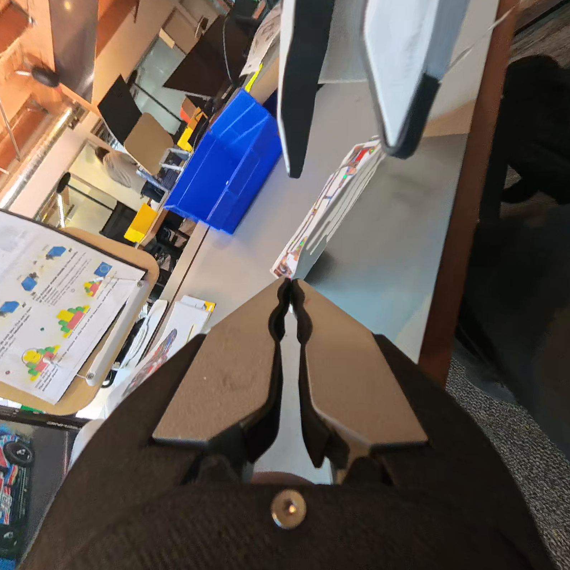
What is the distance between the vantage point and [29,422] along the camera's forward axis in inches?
20.45

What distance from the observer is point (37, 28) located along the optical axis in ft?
16.48

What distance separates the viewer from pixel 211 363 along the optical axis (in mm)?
83

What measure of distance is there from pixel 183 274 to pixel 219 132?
328 millimetres

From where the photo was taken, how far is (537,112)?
483 mm

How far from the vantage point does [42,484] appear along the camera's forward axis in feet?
1.70

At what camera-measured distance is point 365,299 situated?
19.3cm

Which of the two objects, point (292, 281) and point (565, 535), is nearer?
point (292, 281)

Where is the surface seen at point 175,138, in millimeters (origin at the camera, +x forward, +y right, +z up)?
(5205, -1860, 2449)

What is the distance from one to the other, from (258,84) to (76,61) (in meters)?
6.90

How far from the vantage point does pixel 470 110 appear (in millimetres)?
204

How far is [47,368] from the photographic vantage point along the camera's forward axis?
51.8 cm

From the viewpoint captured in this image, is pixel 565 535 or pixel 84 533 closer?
pixel 84 533

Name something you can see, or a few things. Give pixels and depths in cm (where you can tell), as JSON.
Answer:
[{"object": "blue bin", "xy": [227, 172]}, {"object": "sticker sheet", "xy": [324, 221], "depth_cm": 24.7}, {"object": "grey tabletop", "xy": [377, 262], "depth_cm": 20.2}]

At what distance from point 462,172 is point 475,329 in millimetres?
145

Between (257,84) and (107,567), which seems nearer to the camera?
(107,567)

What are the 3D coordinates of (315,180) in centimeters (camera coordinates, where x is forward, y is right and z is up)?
(34.9, 3.7, 11.9)

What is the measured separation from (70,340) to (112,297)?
105 millimetres
